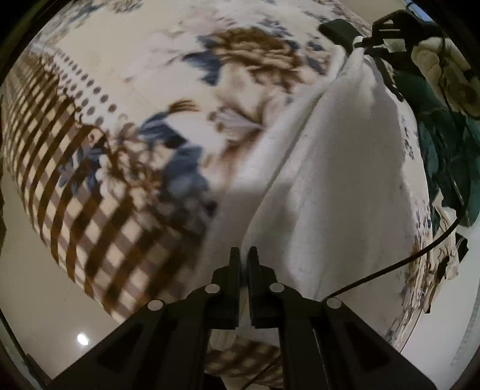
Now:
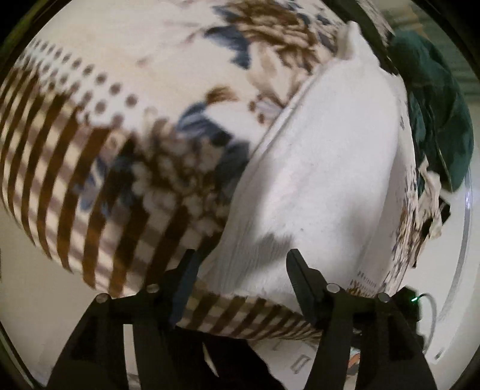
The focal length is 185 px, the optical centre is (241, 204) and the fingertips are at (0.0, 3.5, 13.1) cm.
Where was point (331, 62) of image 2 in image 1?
[319, 83]
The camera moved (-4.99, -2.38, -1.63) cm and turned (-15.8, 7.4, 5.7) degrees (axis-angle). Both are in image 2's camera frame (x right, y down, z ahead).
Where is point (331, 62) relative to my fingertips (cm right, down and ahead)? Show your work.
In image 1: (319, 83)
Lens distortion: too large to triangulate
Depth: about 14.0 cm
Right of the camera: about 10.0 cm
Down from the camera: about -15.7 cm
Offset = (right, down, depth) - fingertips = (10.0, -15.7, 14.0) - (0.0, 3.5, 13.1) = (10.0, -19.2, 0.9) cm
If I closed now, would that point be between the fingertips? no
